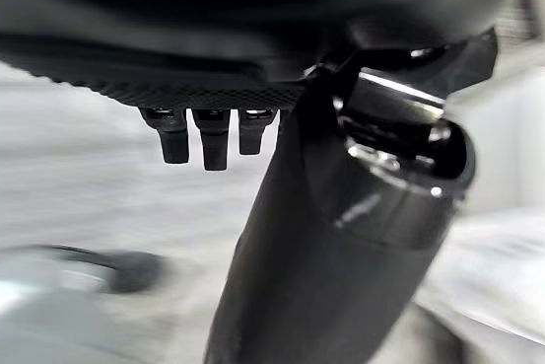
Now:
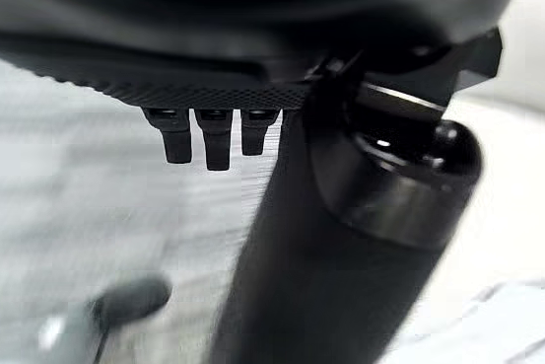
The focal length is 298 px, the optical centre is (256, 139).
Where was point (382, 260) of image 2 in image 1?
on the gripper
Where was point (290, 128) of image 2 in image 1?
on the gripper
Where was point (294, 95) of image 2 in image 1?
on the gripper
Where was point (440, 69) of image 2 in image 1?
on the gripper
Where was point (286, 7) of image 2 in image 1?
on the gripper
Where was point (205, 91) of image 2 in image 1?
on the gripper
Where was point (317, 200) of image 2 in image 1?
on the gripper
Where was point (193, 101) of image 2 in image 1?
on the gripper
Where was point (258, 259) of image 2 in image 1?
on the gripper
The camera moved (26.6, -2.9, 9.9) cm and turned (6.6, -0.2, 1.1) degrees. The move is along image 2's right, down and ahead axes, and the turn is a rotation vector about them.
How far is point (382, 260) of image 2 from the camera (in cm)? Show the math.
Match in image 1: it moves with the camera, so can't triangulate
Estimated depth ~ 6.6 cm
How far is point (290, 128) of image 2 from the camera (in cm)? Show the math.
Match in image 1: it moves with the camera, so can't triangulate
Estimated depth ~ 7.7 cm
